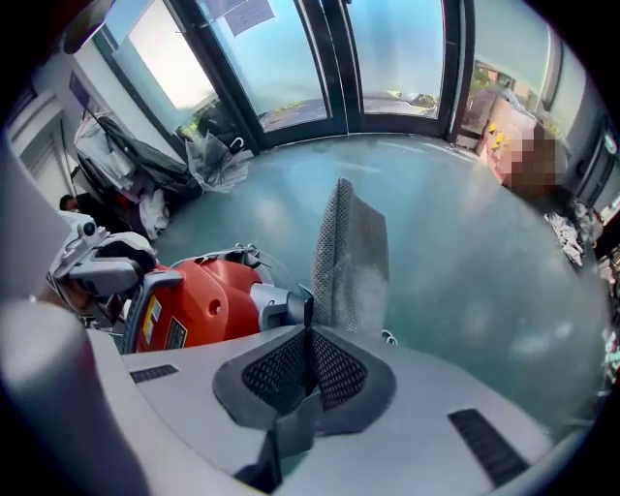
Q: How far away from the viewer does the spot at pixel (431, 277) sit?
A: Around 42.5 centimeters.
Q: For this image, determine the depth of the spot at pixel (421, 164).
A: Roughly 65.5 centimeters.
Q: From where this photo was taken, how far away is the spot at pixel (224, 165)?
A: It's about 108.3 centimeters away.
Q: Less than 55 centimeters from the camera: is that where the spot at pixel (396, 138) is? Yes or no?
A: No
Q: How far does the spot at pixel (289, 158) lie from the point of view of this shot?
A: 95.8 centimeters.
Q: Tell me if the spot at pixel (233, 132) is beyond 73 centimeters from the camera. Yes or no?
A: Yes
